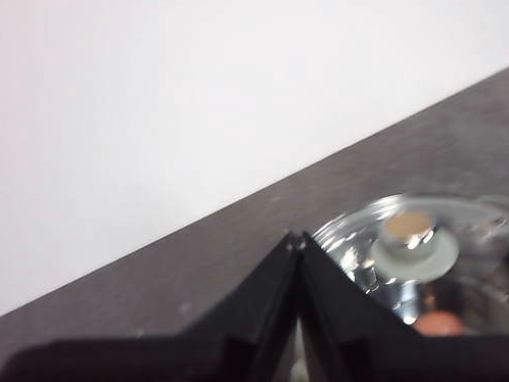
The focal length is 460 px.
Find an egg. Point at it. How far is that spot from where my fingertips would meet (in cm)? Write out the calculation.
Where the fingertips would meet: pixel (296, 247), depth: about 13.3 cm
Egg: pixel (435, 324), depth: about 42.5 cm
Ahead = object depth - fingertip depth = 42.5 - 13.3 = 29.2 cm
Right of the fingertips: about 12.7 cm
Down from the fingertips: about 12.9 cm
Straight-line distance = sqrt(ahead^2 + right^2 + down^2) = sqrt(29.2^2 + 12.7^2 + 12.9^2) = 34.4 cm
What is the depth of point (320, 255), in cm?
11.3
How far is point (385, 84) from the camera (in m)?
0.918
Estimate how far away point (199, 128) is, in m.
0.765
